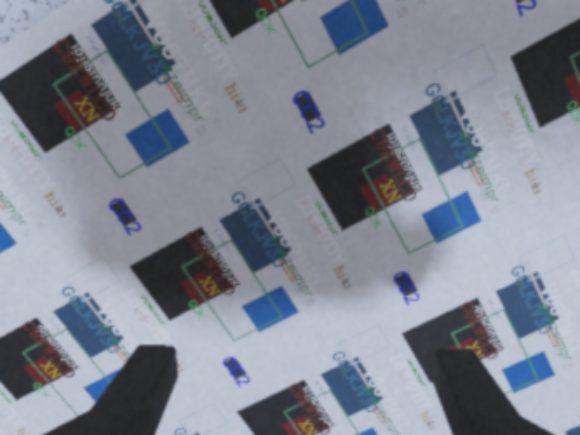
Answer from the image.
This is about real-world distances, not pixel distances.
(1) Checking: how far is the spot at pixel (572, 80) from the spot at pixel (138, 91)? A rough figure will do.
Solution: ~115 mm
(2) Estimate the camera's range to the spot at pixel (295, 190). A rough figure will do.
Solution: ~144 mm
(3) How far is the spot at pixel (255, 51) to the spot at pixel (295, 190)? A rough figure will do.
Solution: ~39 mm
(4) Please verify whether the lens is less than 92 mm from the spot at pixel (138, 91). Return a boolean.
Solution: false
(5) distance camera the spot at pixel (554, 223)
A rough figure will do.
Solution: ~146 mm
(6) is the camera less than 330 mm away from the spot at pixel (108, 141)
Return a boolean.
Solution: true
